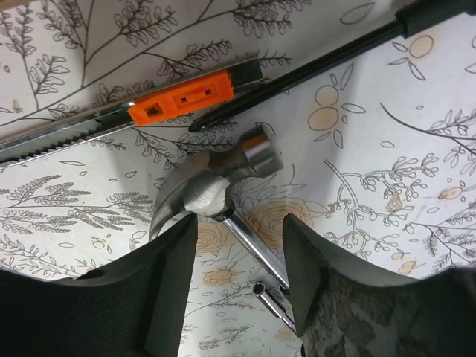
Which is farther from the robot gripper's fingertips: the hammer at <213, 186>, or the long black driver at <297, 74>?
the long black driver

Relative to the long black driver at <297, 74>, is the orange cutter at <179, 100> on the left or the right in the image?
left

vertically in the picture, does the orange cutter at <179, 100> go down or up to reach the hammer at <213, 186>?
down

